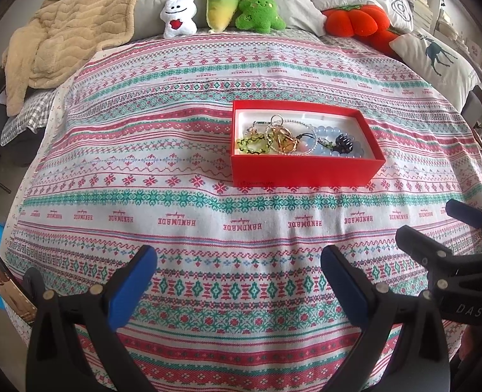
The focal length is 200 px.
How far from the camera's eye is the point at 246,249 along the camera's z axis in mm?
190

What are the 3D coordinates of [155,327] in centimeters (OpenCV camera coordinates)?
(-7.8, 12.1, 13.9)

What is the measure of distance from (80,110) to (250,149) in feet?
1.395

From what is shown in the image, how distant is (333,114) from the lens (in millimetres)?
227

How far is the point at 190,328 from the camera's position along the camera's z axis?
14.0 cm

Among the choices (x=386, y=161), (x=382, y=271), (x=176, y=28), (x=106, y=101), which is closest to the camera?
(x=382, y=271)

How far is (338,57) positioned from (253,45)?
0.211 m

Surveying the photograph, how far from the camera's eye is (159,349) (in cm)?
12.7

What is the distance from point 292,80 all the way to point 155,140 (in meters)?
0.270

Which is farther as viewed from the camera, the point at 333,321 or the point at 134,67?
the point at 134,67

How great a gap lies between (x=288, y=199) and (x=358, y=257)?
0.103 m

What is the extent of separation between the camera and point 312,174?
202 mm

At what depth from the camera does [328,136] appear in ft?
0.704

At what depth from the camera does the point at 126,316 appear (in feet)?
0.206

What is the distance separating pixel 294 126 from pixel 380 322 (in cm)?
21.7

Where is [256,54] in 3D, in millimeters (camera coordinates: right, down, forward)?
(35, -301, 339)

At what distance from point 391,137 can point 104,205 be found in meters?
0.443

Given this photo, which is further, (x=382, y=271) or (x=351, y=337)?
(x=382, y=271)

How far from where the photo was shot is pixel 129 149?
23.2 centimetres

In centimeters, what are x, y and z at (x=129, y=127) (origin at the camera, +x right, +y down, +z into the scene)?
(-17.2, -10.5, 25.6)

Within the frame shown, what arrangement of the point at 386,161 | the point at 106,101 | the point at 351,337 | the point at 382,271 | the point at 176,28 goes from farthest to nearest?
the point at 176,28 > the point at 106,101 > the point at 386,161 > the point at 382,271 > the point at 351,337

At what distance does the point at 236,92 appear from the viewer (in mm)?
285

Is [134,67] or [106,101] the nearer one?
[106,101]
